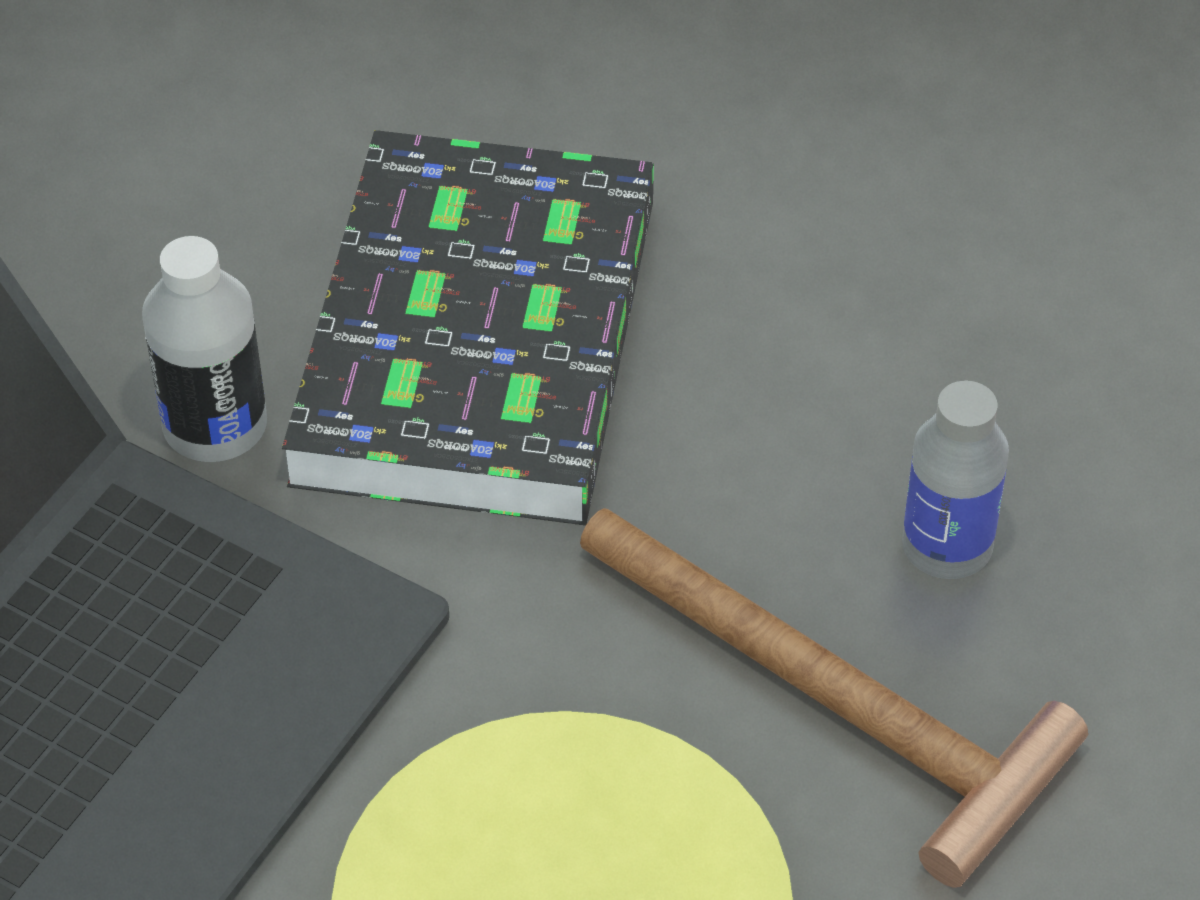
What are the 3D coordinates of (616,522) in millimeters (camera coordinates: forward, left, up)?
(1617, -9, -38)

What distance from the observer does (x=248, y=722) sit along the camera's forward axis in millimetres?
1554

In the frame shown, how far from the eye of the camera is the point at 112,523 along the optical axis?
1633 mm

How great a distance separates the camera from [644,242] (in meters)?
1.77

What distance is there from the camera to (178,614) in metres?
1.59

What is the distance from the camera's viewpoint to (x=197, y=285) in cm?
158.5

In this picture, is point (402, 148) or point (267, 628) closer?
point (267, 628)

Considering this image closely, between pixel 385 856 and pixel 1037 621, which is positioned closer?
pixel 385 856

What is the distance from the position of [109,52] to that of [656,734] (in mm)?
610

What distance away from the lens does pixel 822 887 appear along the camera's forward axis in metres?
1.51

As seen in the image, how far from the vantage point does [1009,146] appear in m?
1.82

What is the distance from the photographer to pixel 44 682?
5.145 ft

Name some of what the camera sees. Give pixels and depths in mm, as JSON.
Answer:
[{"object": "hammer", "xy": [860, 700], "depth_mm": 1548}, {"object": "bottle", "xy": [956, 484], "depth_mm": 1562}]

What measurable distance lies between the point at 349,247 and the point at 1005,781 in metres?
0.49

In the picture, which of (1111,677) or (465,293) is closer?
(1111,677)

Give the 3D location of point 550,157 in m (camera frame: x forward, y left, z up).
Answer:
(1.772, 0.029, 0.169)

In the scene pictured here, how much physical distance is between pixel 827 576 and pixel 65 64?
59.1 cm

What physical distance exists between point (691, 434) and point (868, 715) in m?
0.22
